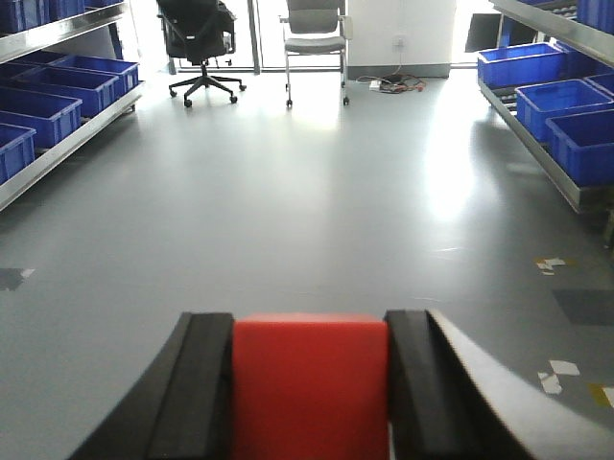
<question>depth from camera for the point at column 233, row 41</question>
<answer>3.73 m.</answer>
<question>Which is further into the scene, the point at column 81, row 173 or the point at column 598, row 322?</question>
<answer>The point at column 81, row 173.</answer>
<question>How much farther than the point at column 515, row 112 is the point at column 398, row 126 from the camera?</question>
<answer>0.56 m.</answer>
